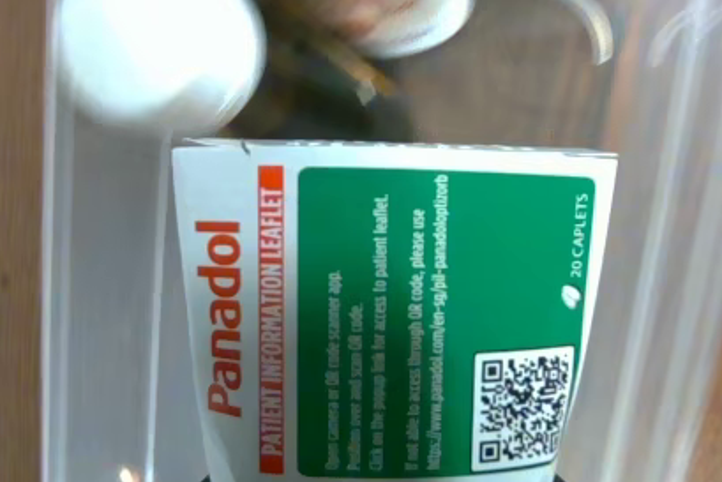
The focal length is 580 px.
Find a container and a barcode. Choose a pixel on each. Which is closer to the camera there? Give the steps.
Container: pixel (669, 105), depth ≈ 18.0 cm
Barcode: pixel (523, 378), depth ≈ 6.5 cm
Compare the depths: 6.5 < 18.0
Answer: barcode
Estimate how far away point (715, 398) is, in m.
0.190
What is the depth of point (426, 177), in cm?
6.1
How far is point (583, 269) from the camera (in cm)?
6.4
